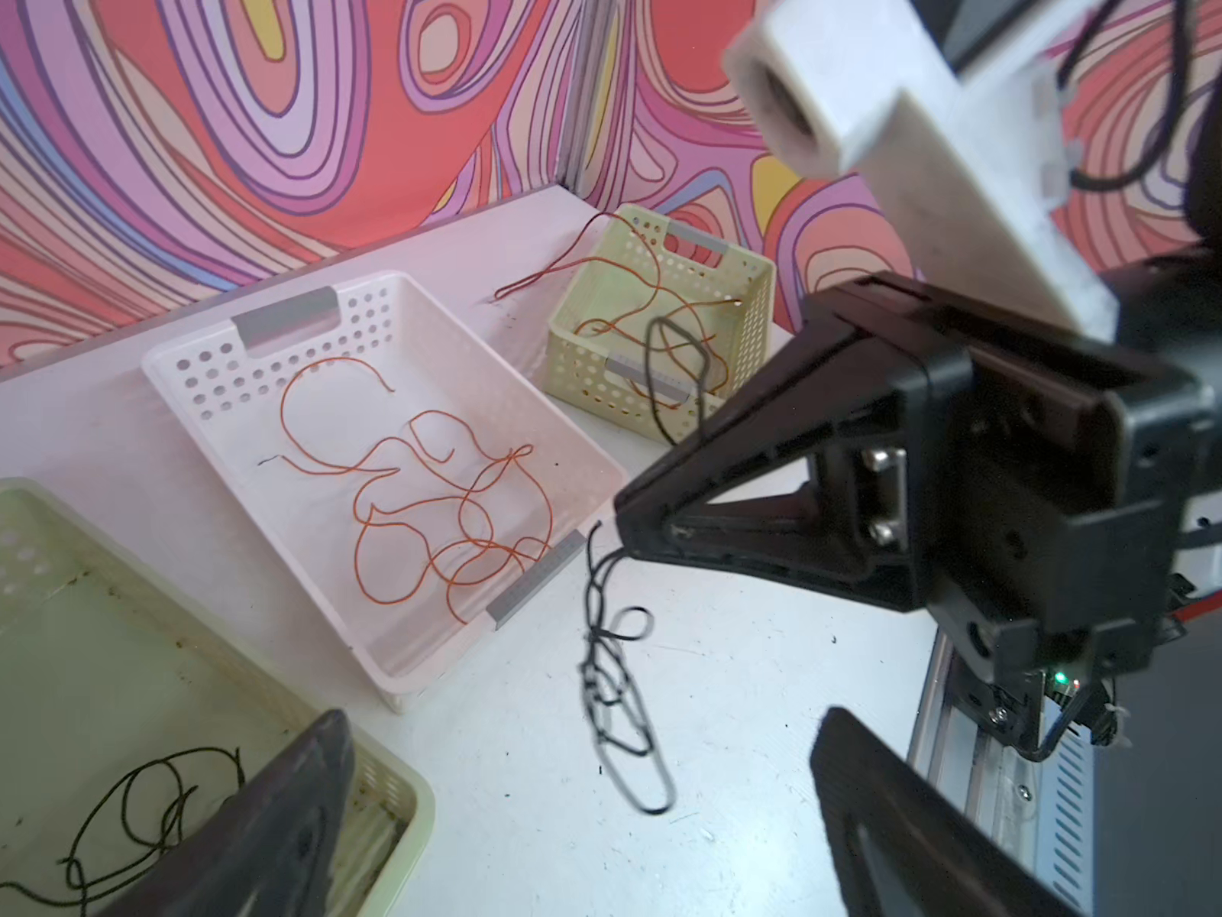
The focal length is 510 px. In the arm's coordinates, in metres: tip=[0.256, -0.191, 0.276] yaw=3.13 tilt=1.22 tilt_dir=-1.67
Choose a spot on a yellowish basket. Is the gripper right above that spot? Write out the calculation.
Yellowish basket: pixel (596, 377)
Spot straight below the gripper: (474, 886)
Error right in the image: about 0.065 m
Error up in the image: about 0.352 m
Image right, in the arm's axes = (cos(yaw), sin(yaw)) = (cos(3.13), sin(3.13)) = (-1.000, 0.012)
Image up, in the arm's axes = (-sin(yaw), cos(yaw)) = (-0.012, -1.000)
Move = error right * image right + error up * image up = 0.065 * (-1.000, 0.012) + 0.352 * (-0.012, -1.000) = (-0.069, -0.351) m
New position = tip + move = (0.256, -0.191) + (-0.069, -0.351) = (0.187, -0.542) m
Distance to move = sqrt((-0.069)^2 + (-0.351)^2) = 0.358 m
Lined up (within 0.02 m)? 0.358 >= 0.02, so no
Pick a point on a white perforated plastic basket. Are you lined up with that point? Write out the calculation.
White perforated plastic basket: pixel (219, 374)
Spot straight below the gripper: (474, 886)
Error right in the image: about -0.234 m
Error up in the image: about 0.282 m
Image right, in the arm's axes = (cos(yaw), sin(yaw)) = (cos(3.13), sin(3.13)) = (-1.000, 0.012)
Image up, in the arm's axes = (-sin(yaw), cos(yaw)) = (-0.012, -1.000)
Move = error right * image right + error up * image up = -0.234 * (-1.000, 0.012) + 0.282 * (-0.012, -1.000) = (0.231, -0.285) m
New position = tip + move = (0.256, -0.191) + (0.231, -0.285) = (0.487, -0.476) m
Distance to move = sqrt(0.231^2 + (-0.285)^2) = 0.367 m
Lined up (within 0.02 m)? 0.367 >= 0.02, so no
